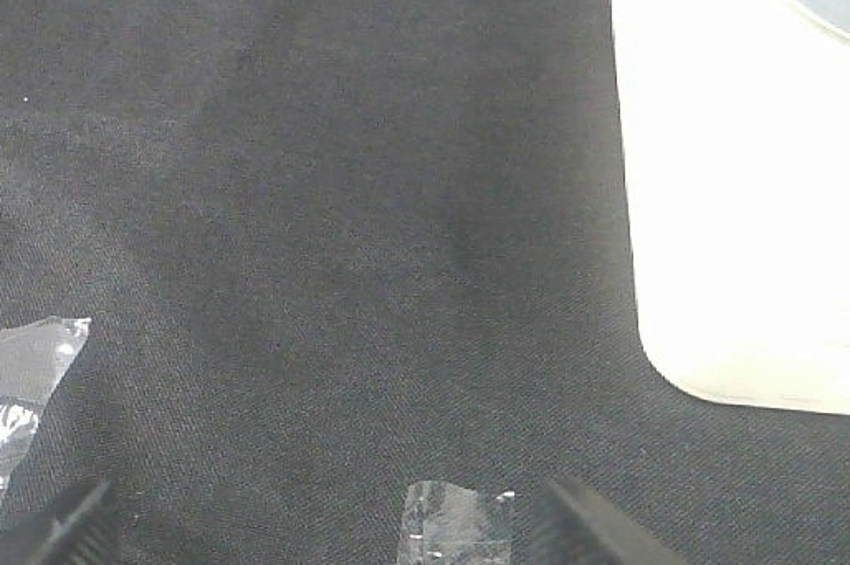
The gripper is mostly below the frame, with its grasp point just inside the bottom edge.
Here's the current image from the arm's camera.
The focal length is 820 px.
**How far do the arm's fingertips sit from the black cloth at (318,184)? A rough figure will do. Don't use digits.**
Thirty-four centimetres.

